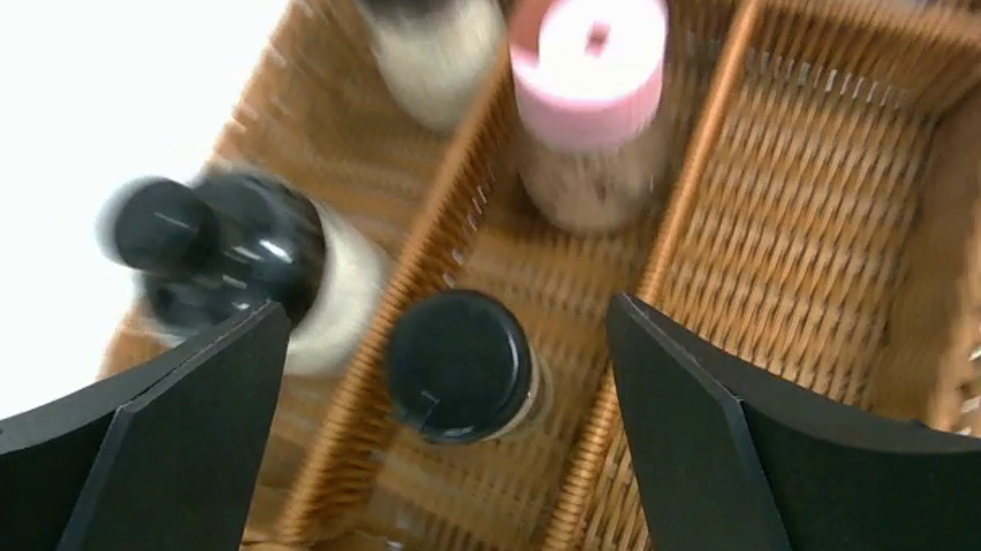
The approach-axis offset between the TCP and the wicker tray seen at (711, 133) is 9.8 cm.
The camera's distance to the black-capped bottle comes out to 17.9 cm.
Measured left/right from the fingertips, the black-capped bottle sits 0.4 cm to the right.
